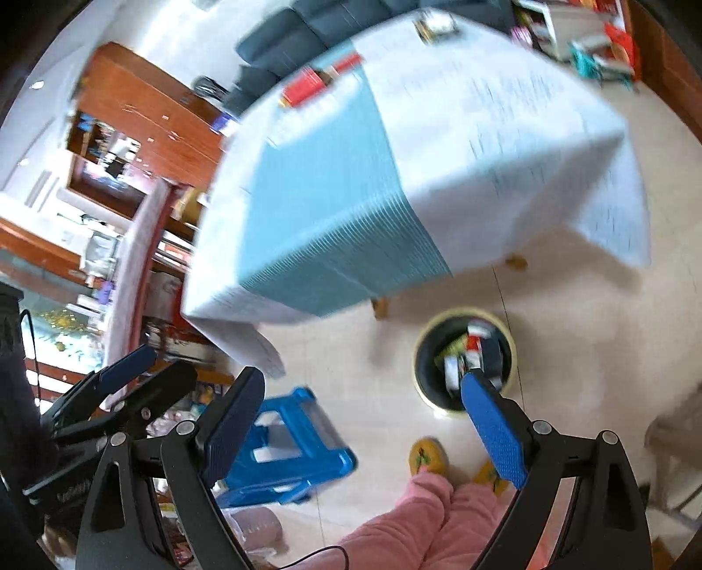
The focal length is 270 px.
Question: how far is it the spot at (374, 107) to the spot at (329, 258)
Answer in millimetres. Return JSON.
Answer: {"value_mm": 214}

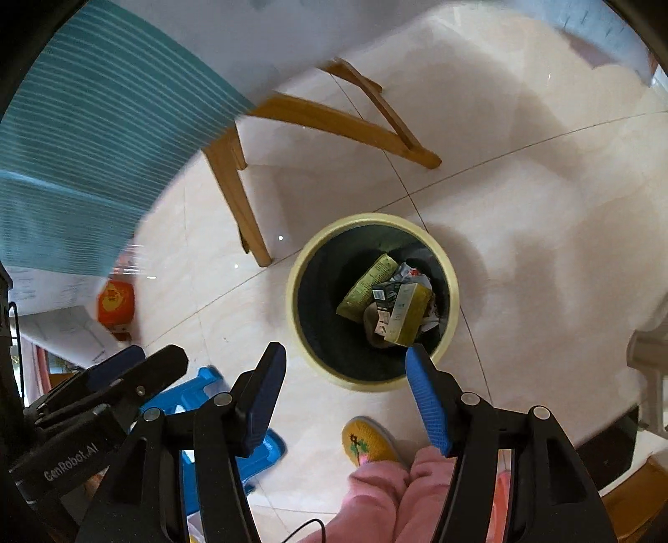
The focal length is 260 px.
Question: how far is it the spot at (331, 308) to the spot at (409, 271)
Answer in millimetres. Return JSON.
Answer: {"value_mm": 169}

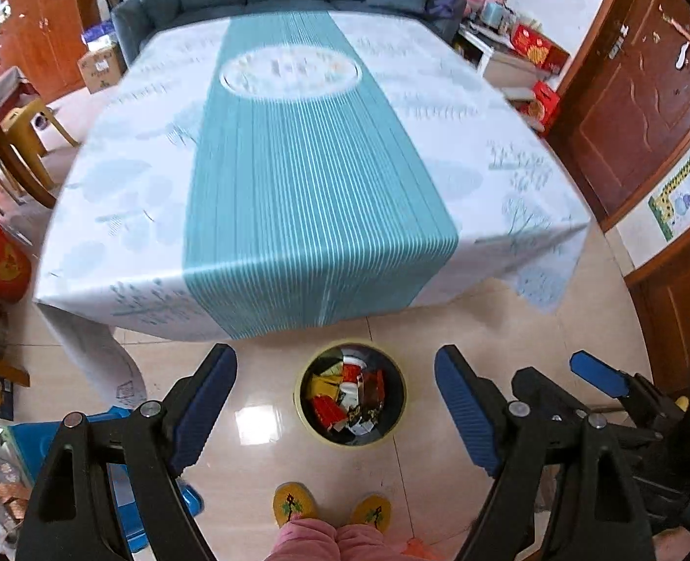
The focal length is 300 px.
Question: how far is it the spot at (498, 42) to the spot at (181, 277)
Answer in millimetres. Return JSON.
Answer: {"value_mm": 2218}

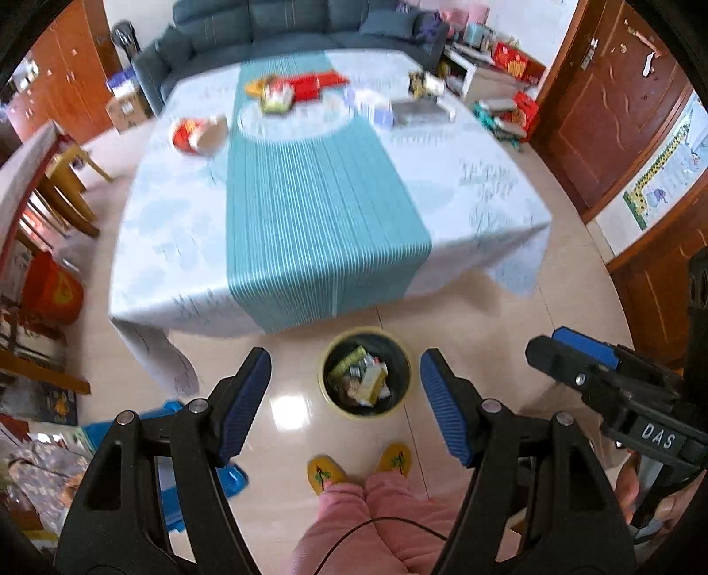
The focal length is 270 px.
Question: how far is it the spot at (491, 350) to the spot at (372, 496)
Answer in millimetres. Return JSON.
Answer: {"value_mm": 678}

